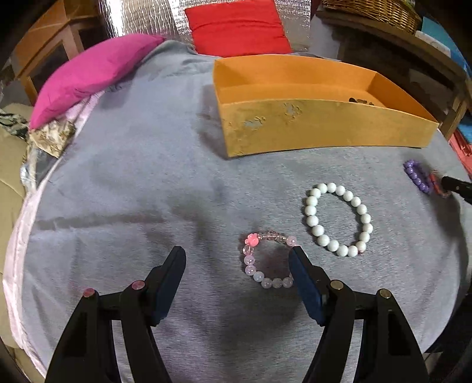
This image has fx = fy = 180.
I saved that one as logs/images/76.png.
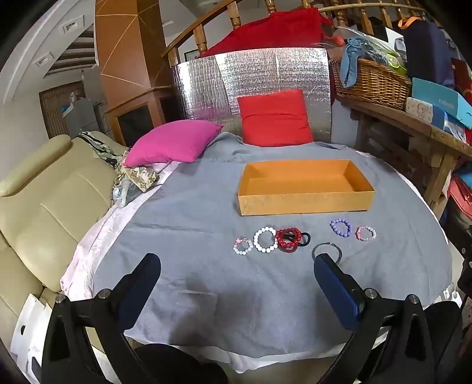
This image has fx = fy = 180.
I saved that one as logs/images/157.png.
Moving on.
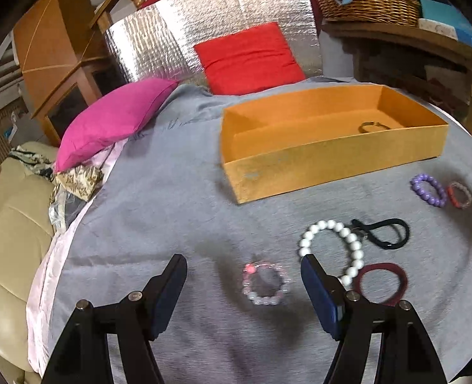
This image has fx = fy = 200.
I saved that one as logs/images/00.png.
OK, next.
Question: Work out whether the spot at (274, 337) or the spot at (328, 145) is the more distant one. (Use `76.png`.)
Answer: For the spot at (274, 337) versus the spot at (328, 145), the deeper object is the spot at (328, 145).

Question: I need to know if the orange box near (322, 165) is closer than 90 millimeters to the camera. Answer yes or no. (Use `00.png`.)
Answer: No.

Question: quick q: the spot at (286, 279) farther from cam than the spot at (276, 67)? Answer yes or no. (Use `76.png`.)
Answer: No.

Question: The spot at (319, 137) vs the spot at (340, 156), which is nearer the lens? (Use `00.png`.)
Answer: For the spot at (319, 137) versus the spot at (340, 156), closer to the camera is the spot at (340, 156).

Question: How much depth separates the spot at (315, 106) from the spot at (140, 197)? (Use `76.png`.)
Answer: Depth-wise, the spot at (140, 197) exceeds the spot at (315, 106) by 36 millimeters.

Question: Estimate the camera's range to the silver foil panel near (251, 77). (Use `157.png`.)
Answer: The depth of the silver foil panel near (251, 77) is 926 millimeters.

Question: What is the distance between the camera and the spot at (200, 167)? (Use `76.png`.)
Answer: Looking through the camera, the spot at (200, 167) is about 185 millimeters away.

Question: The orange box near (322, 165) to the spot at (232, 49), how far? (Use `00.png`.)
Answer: Measured in 3D, the distance from the orange box near (322, 165) to the spot at (232, 49) is 778 millimeters.

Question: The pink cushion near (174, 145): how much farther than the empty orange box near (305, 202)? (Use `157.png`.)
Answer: The pink cushion near (174, 145) is more remote from the camera than the empty orange box near (305, 202) by 237 millimeters.

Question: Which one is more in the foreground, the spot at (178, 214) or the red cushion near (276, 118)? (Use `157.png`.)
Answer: Comparing the spot at (178, 214) with the red cushion near (276, 118), the nearer to the camera is the spot at (178, 214).

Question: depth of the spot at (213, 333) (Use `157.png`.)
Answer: The spot at (213, 333) has a depth from the camera of 252 millimeters.

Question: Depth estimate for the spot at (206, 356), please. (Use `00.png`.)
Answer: The spot at (206, 356) sits 123 millimeters from the camera.

